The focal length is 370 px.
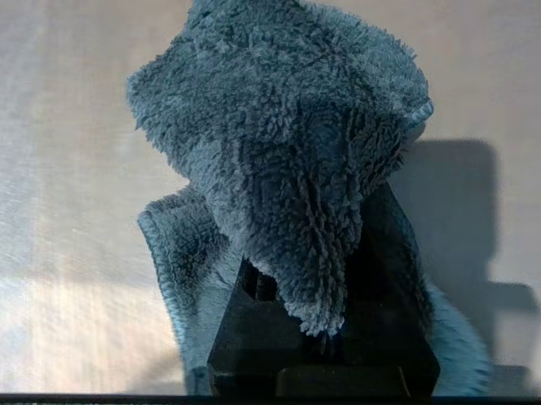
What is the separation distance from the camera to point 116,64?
0.578 feet

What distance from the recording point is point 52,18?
184mm

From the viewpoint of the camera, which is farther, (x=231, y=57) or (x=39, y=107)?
(x=39, y=107)

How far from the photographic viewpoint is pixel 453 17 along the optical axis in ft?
0.51

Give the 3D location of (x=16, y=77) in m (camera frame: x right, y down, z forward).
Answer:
(-0.127, -0.062, 0.184)

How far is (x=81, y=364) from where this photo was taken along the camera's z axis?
0.16 metres

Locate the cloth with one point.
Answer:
(282, 141)

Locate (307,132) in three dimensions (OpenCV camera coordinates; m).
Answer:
(0.009, -0.017, 0.092)

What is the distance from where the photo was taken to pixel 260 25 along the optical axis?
10.2cm

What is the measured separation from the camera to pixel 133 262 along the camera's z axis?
6.60 inches

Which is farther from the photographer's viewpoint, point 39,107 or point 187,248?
point 39,107

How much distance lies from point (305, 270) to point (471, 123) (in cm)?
11.0

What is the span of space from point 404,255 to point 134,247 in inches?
4.60

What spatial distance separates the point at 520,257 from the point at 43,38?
0.24 m

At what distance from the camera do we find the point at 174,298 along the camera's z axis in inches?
4.93

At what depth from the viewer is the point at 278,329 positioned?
7.9 cm

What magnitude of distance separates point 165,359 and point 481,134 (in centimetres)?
16.2
